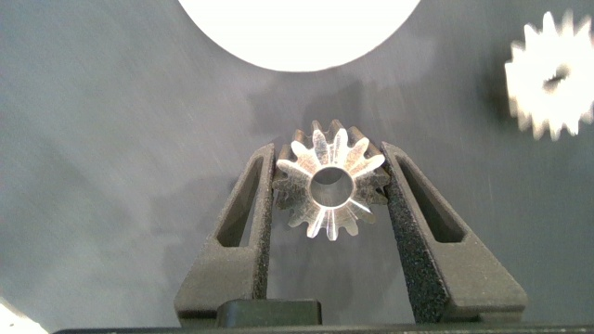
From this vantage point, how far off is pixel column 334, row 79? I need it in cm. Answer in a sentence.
Pixel column 334, row 79 appears at a camera distance of 15.9 cm.
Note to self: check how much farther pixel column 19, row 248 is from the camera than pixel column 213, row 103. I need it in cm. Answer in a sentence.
The depth gap between pixel column 213, row 103 and the farther pixel column 19, row 248 is 3.0 cm.
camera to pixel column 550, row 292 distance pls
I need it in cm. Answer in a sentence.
Seen from the camera, pixel column 550, row 292 lies at a depth of 17.6 cm.
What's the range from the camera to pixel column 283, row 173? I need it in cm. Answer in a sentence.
From the viewpoint of this photo, pixel column 283, row 173 is 10.7 cm away.
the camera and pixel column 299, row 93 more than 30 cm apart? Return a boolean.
false
